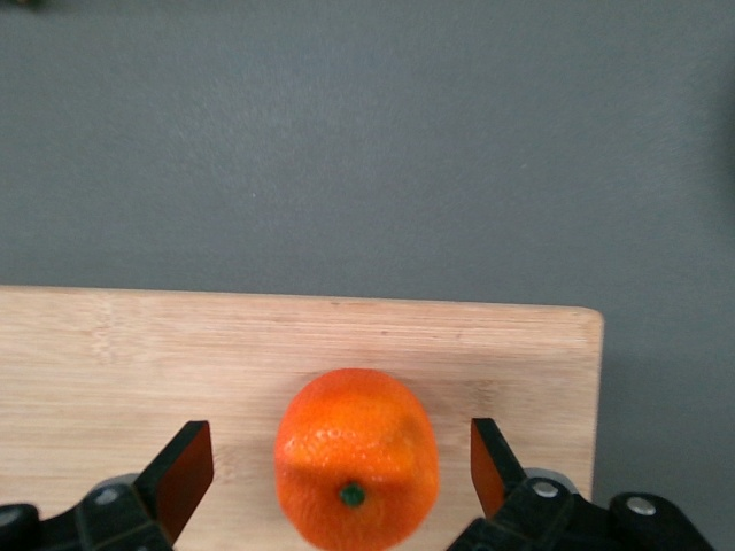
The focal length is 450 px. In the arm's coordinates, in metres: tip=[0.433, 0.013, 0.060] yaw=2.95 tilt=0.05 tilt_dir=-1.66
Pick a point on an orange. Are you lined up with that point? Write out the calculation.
Orange: pixel (356, 444)
Going straight down, the gripper lands at: (343, 448)
Offset right in the picture ≈ 0.005 m
Offset up in the picture ≈ 0.005 m
Picture right, in the arm's axes = (cos(yaw), sin(yaw)) = (cos(2.95), sin(2.95)) = (-0.982, 0.190)
Picture up, in the arm's axes = (-sin(yaw), cos(yaw)) = (-0.190, -0.982)
Move = offset right × picture right + offset up × picture up = 0.005 × (-0.982, 0.190) + 0.005 × (-0.190, -0.982) = (-0.006, -0.004) m
New position = tip + move = (0.433, 0.013) + (-0.006, -0.004) = (0.427, 0.009) m
Distance to move = √((-0.006)² + (-0.004)²) = 0.007 m
Lined up (within 0.02 m)? 0.007 < 0.02, so yes
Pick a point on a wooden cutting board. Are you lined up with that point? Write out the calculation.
Wooden cutting board: pixel (106, 370)
Going straight down, the gripper lands at: (343, 448)
Offset right in the picture ≈ -0.119 m
Offset up in the picture ≈ 0.019 m
Picture right, in the arm's axes = (cos(yaw), sin(yaw)) = (cos(2.95), sin(2.95)) = (-0.982, 0.190)
Picture up, in the arm's axes = (-sin(yaw), cos(yaw)) = (-0.190, -0.982)
Move = offset right × picture right + offset up × picture up = -0.119 × (-0.982, 0.190) + 0.019 × (-0.190, -0.982) = (0.113, -0.041) m
New position = tip + move = (0.433, 0.013) + (0.113, -0.041) = (0.546, -0.028) m
Distance to move = √(0.113² + (-0.041)²) = 0.120 m
Lined up (within 0.02 m)? 0.120 ≥ 0.02, so no
